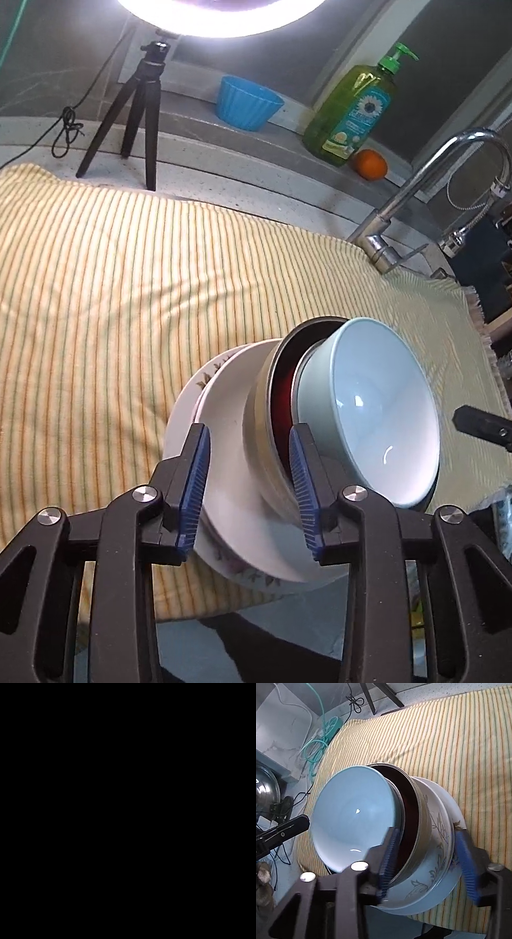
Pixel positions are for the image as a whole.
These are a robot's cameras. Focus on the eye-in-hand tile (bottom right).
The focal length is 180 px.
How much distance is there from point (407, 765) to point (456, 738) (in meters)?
0.098

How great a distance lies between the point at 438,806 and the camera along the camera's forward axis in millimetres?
199

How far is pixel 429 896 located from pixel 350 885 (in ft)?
0.490

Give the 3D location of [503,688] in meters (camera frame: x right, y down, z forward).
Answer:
(0.221, -0.238, 0.226)

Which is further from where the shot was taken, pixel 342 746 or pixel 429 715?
pixel 342 746

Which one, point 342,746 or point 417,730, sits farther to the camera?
point 342,746

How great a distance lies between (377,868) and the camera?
0.084 metres

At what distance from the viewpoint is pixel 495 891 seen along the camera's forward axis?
2.41 inches

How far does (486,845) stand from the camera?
0.192 metres

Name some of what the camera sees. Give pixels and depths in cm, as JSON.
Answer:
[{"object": "pale blue bowl", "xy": [350, 813], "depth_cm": 18.7}, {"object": "dark red bowl", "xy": [409, 813], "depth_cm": 16.1}, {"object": "white floral bowl", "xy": [436, 854], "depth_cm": 19.3}]

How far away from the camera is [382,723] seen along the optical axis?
0.401 m

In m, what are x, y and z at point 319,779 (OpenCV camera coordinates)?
(-0.191, -0.084, 0.488)

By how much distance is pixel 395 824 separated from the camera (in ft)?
0.475

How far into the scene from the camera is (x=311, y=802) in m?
0.478

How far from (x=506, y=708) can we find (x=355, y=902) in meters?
0.341

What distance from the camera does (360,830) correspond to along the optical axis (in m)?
0.177

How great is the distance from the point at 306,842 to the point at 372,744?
297mm

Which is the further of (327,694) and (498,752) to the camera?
(327,694)
